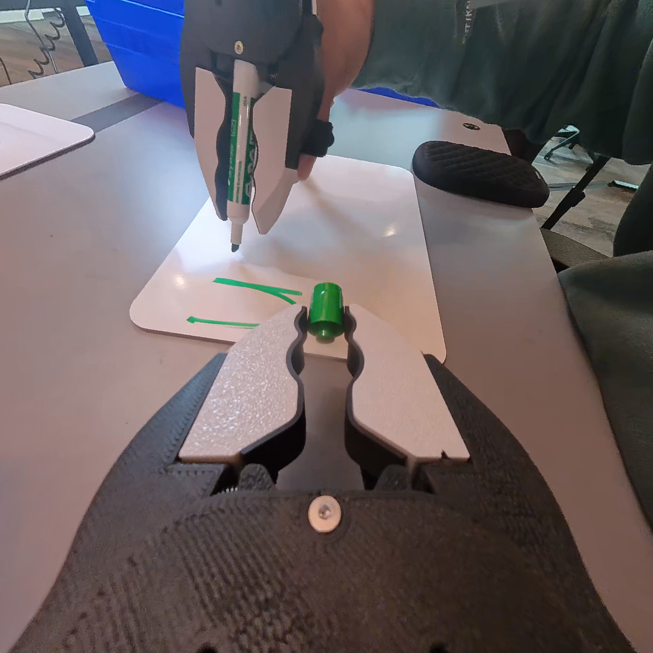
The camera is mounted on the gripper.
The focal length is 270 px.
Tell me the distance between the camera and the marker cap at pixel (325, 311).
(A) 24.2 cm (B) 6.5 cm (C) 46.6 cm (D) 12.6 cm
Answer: (D) 12.6 cm
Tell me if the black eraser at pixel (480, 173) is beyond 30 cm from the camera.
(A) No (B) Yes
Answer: (B) Yes
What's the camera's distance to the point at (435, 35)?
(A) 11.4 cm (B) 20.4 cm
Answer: (B) 20.4 cm
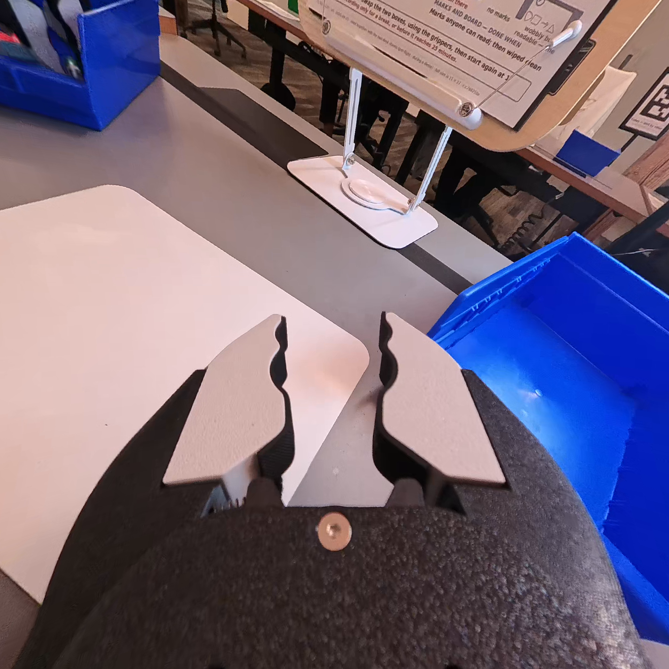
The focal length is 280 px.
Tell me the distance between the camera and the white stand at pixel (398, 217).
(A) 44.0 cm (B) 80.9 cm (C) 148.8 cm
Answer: (A) 44.0 cm
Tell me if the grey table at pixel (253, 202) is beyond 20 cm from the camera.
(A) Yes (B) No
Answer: (A) Yes
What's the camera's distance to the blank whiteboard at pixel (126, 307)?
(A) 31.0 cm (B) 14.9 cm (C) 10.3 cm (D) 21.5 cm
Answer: (D) 21.5 cm
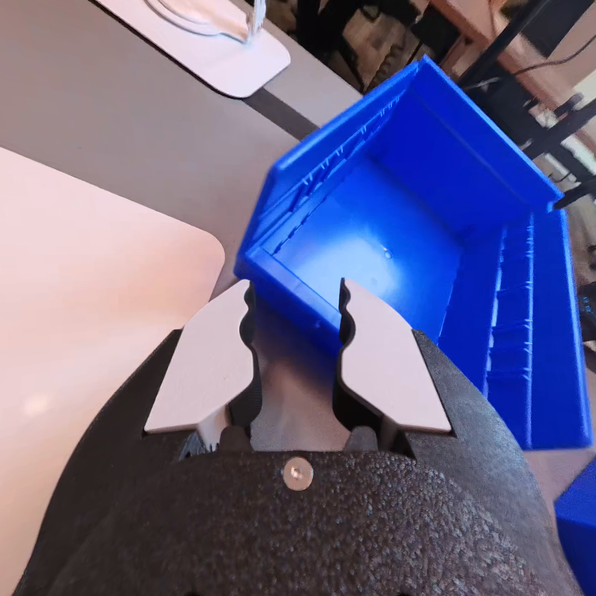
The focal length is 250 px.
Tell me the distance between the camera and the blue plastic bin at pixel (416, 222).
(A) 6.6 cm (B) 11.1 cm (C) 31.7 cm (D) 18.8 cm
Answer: (C) 31.7 cm
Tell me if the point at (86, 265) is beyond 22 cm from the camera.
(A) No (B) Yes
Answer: (A) No
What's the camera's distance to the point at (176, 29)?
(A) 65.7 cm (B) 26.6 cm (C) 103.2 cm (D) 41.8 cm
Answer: (B) 26.6 cm
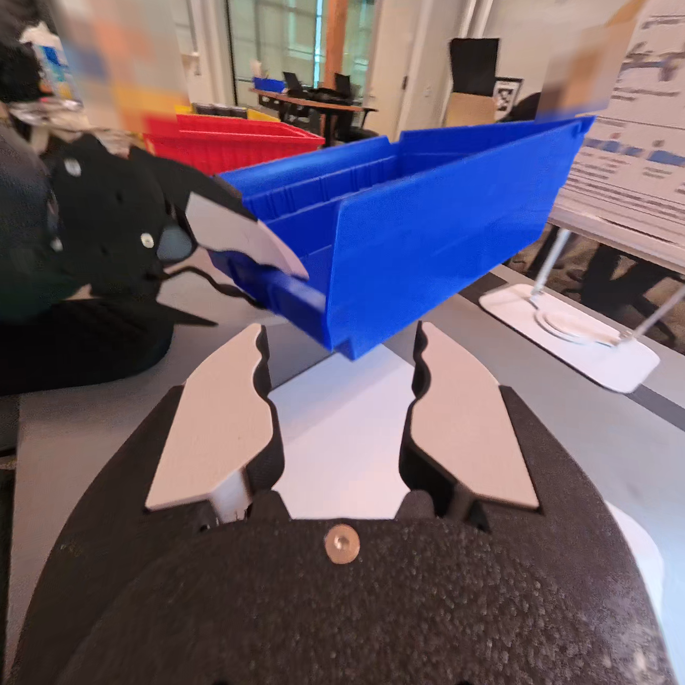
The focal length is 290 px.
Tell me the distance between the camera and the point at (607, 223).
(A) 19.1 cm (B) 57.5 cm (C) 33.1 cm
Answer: (C) 33.1 cm
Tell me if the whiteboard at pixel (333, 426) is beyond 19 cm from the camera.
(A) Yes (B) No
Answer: (A) Yes
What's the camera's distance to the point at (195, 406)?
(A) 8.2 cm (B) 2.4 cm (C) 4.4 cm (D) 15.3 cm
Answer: (A) 8.2 cm
